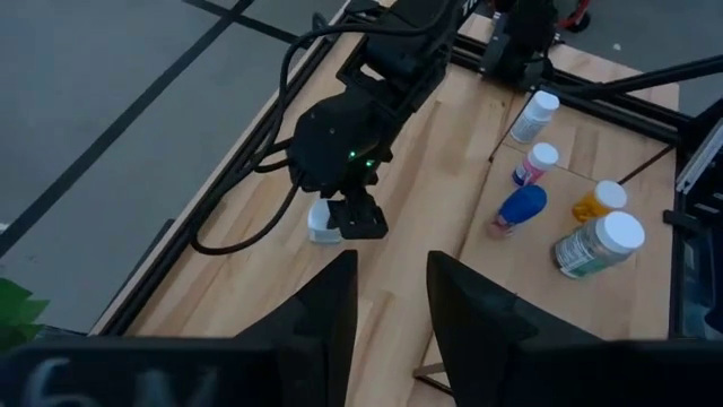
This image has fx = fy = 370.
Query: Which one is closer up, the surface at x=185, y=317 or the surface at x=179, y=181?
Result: surface at x=185, y=317
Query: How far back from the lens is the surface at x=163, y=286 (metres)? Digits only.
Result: 0.53
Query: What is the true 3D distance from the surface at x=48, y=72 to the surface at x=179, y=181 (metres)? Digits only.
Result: 0.96
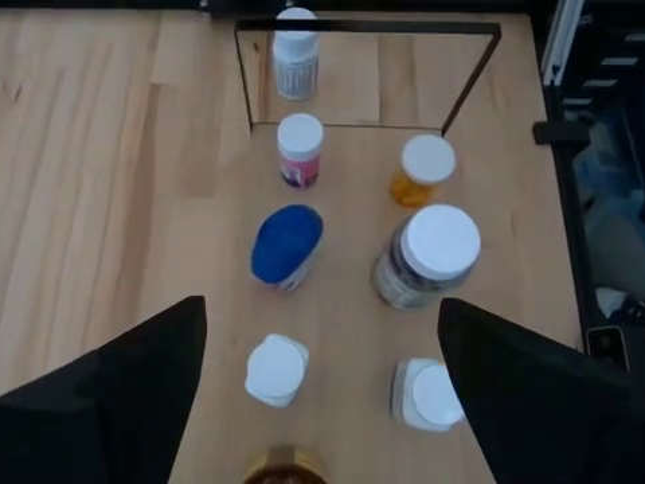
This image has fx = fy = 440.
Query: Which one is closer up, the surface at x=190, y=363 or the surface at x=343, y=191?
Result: surface at x=190, y=363
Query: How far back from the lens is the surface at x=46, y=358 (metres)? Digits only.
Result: 0.41
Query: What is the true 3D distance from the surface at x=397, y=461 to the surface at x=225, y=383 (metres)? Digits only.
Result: 0.17
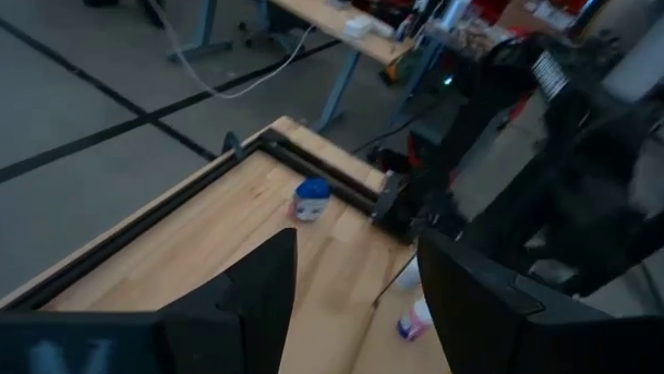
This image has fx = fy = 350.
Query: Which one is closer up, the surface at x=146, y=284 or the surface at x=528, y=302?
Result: surface at x=528, y=302
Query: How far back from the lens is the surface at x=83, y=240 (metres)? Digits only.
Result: 1.43
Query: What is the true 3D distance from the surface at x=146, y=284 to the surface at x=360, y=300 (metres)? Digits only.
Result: 0.35
